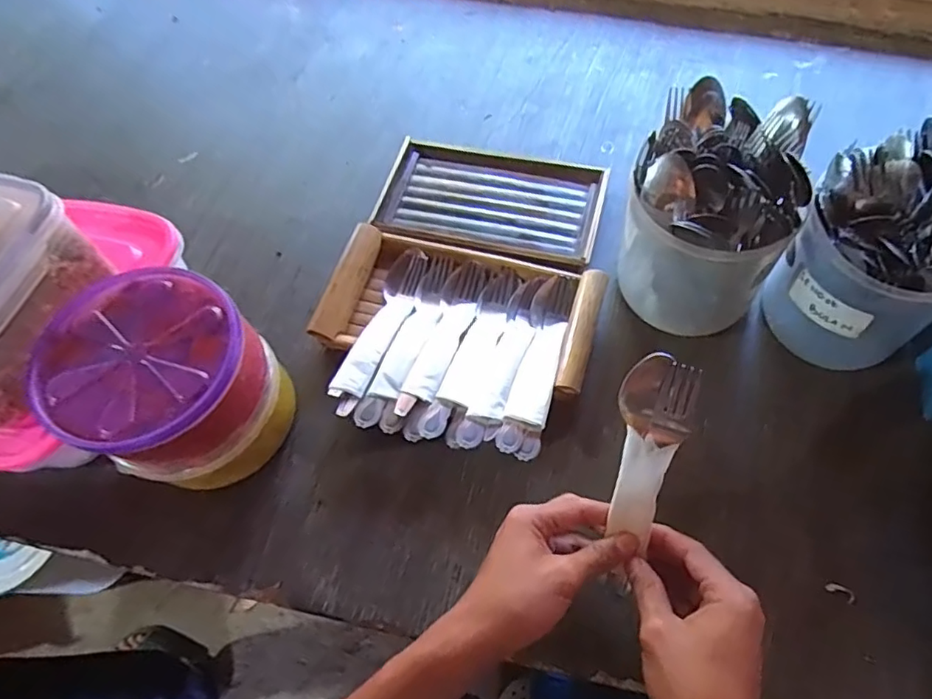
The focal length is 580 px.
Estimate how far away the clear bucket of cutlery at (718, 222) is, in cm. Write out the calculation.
Opposite edges: (710, 77), (710, 335)
Physical size ~ 22.4 cm
Apparent size = 335 - 77 = 258 px
Distance from the camera = focal length * physical size / apparent size = 580 * 22.4 / 258 = 50.4 cm
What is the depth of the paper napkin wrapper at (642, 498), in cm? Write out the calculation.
Opposite edges: (674, 444), (640, 553)
Physical size ~ 7.9 cm
Apparent size = sqrt((674 - 640)**2 + (553 - 444)**2) = 114 px
Distance from the camera = focal length * physical size / apparent size = 580 * 7.9 / 114 = 40.2 cm
